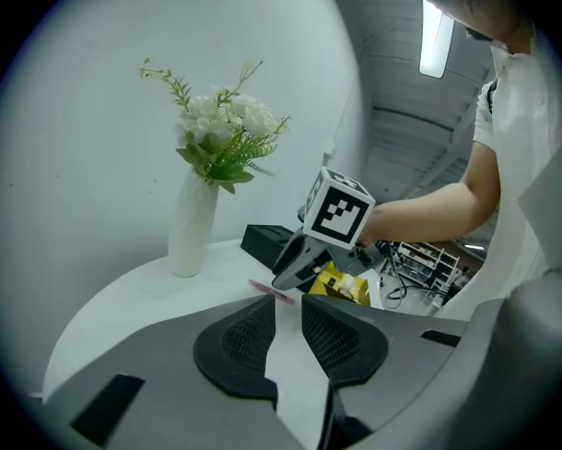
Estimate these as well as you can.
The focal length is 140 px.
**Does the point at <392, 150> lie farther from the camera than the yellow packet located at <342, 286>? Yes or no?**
yes

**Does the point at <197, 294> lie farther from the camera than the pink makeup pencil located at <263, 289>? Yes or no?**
no

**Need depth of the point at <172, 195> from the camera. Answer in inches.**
About 10.9 in.

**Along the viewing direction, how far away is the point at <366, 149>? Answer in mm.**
Roughly 1821 mm.

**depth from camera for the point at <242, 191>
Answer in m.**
Roughly 0.441 m.

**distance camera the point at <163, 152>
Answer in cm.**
The point at <163, 152> sits about 22.6 cm away.

